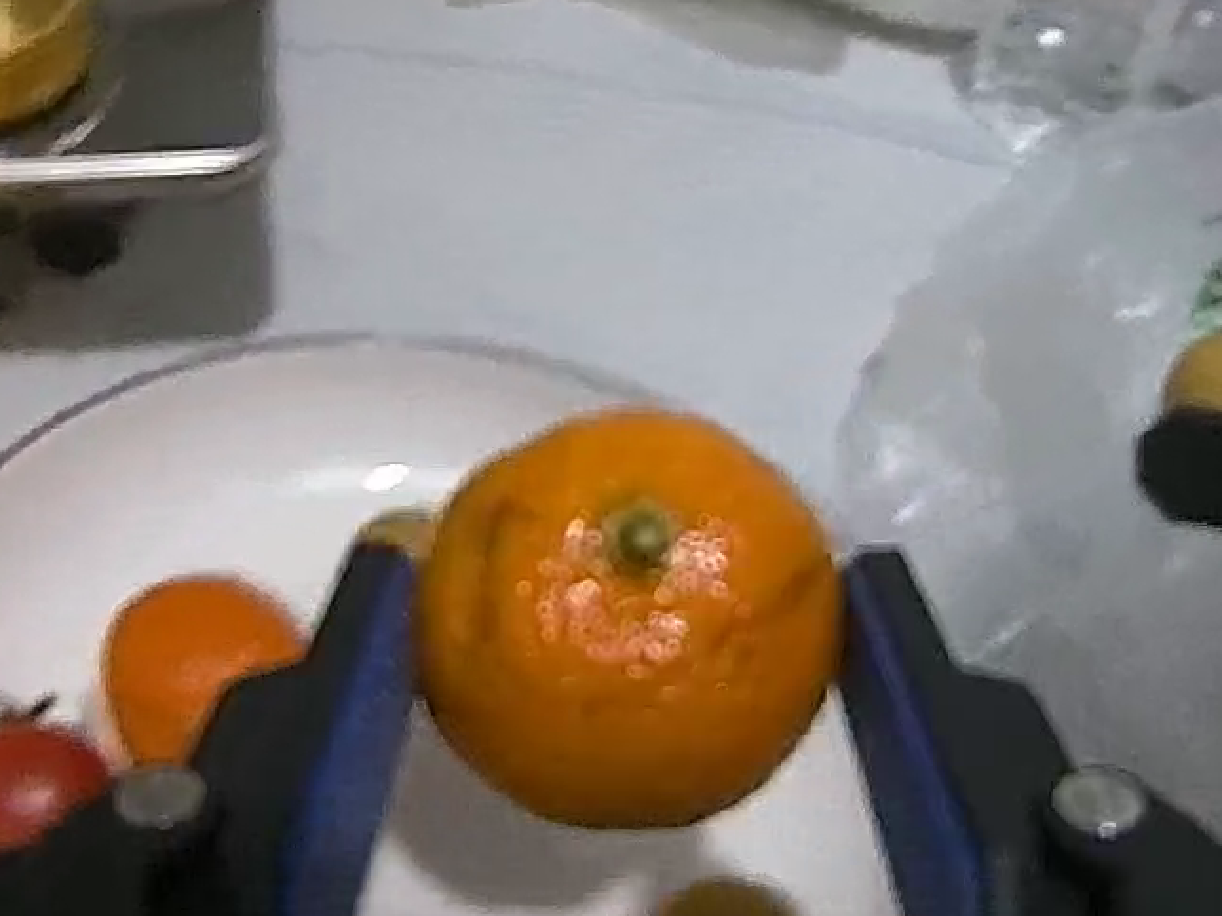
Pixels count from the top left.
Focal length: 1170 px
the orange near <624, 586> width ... 4 cm
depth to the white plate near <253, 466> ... 21 cm
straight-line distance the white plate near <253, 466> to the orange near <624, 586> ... 13 cm
